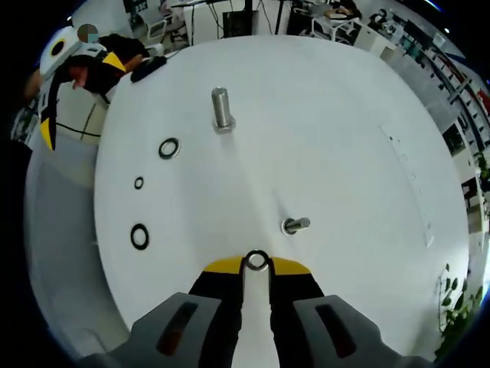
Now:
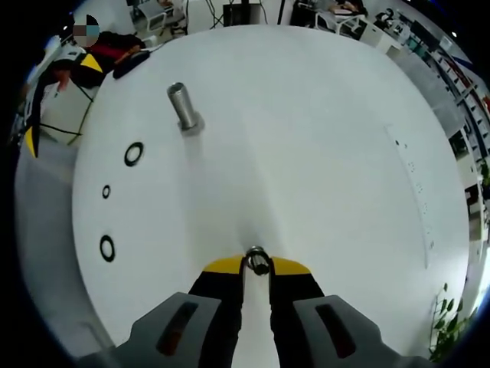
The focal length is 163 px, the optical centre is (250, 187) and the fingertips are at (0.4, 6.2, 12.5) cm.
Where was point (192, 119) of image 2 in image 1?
[227, 119]
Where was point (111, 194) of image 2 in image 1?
[145, 185]
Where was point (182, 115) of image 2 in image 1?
[219, 114]
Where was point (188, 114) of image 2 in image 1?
[225, 114]
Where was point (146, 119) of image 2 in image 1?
[177, 118]
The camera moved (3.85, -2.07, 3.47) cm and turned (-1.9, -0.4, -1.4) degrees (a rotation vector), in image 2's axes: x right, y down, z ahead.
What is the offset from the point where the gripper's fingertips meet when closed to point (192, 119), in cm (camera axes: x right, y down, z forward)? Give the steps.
Same point in image 1: (227, 119)
Lens distortion: too large to triangulate
Depth ≈ 16.1 cm
Right of the camera ≈ -6.5 cm
Down from the camera ≈ -7.5 cm
From the fingertips = (right, down, depth) - fingertips = (-6.5, -7.5, 16.1) - (0.4, 6.2, 12.5) = (-6.9, -13.7, 3.6) cm
Is that point where the fingertips would close? no
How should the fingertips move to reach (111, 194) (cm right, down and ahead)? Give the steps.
Same point in image 1: (145, 185)
Lens distortion: too large to triangulate
Depth ≈ 15.5 cm
Right of the camera ≈ -18.2 cm
Down from the camera ≈ 0.9 cm
From the fingertips = (right, down, depth) - fingertips = (-18.2, 0.9, 15.5) - (0.4, 6.2, 12.5) = (-18.6, -5.3, 3.0) cm
Is that point where the fingertips would close? no
